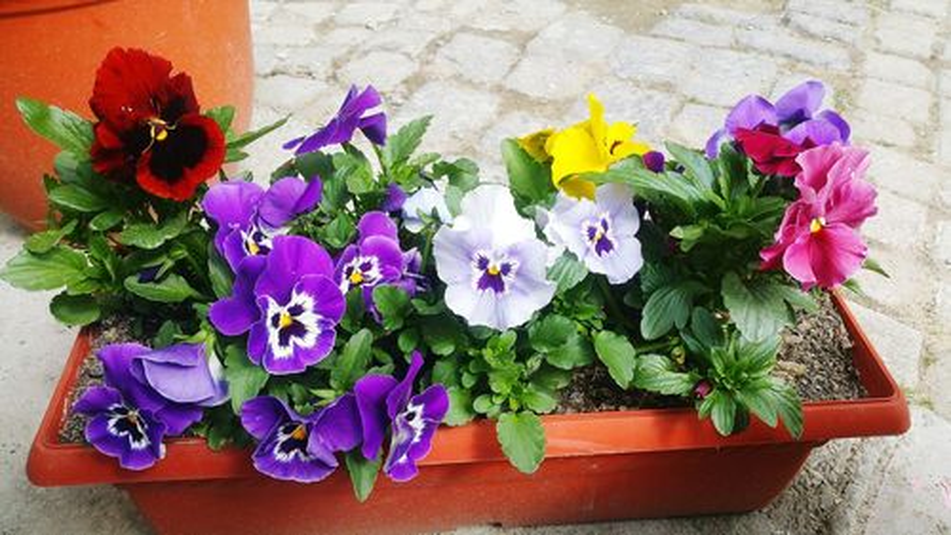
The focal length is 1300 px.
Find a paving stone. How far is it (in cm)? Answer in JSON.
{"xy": [795, 48], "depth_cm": 124.0}
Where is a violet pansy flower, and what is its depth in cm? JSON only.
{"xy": [491, 261], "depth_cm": 59.1}
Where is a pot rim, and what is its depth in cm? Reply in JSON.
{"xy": [484, 436], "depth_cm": 62.1}
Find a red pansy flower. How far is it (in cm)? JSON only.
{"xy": [153, 126], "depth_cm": 59.0}
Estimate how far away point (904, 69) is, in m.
1.214
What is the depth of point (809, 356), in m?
0.684
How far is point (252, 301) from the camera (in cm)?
59.8
